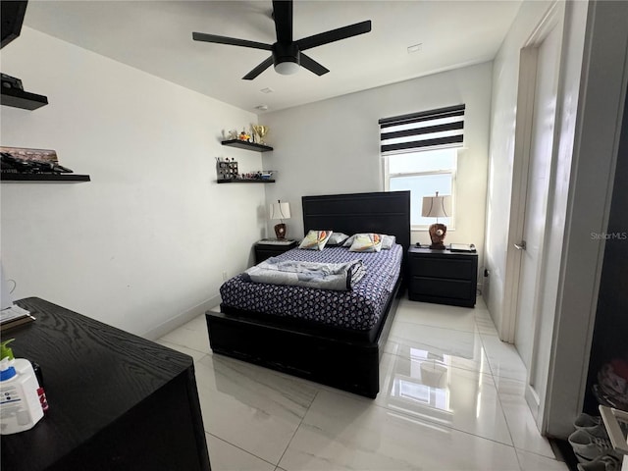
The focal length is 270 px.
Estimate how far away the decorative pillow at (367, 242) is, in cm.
322.7
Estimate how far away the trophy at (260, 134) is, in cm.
398.2
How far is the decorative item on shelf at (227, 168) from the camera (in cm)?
349.4
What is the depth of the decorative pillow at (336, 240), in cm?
356.4
